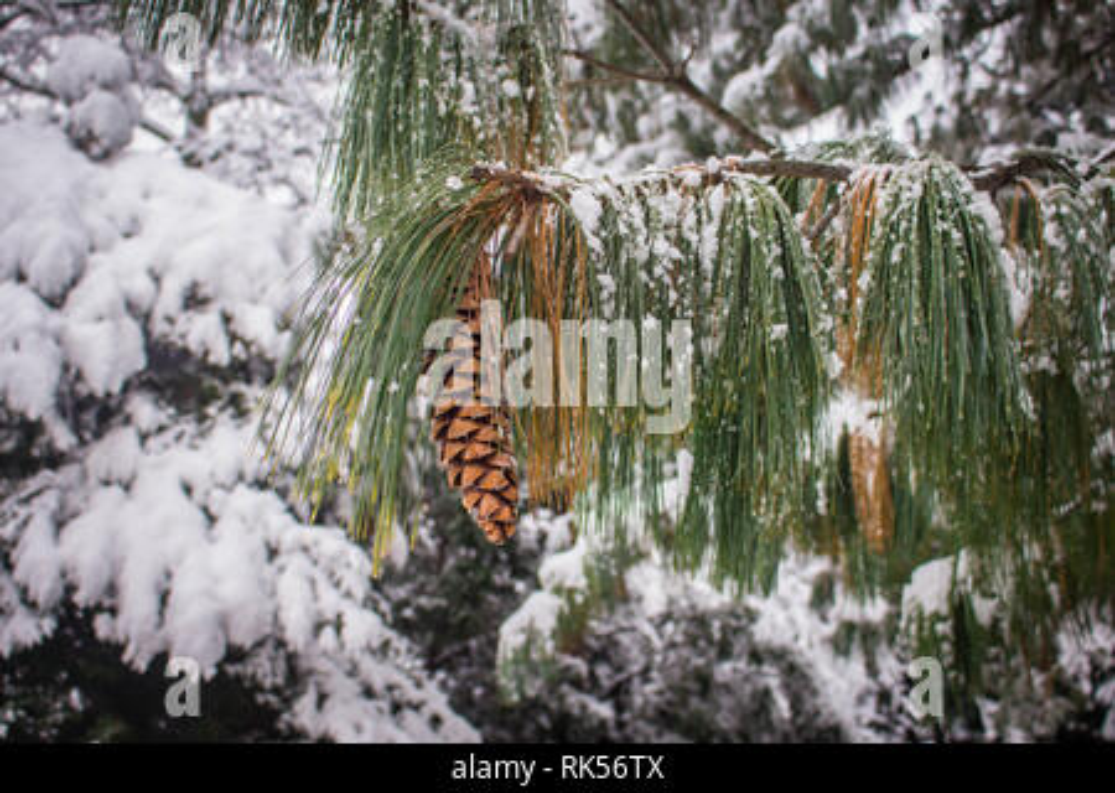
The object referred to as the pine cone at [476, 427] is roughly 6.9in long.
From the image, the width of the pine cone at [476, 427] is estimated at 1.9in.
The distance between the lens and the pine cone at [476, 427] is 22.4in.
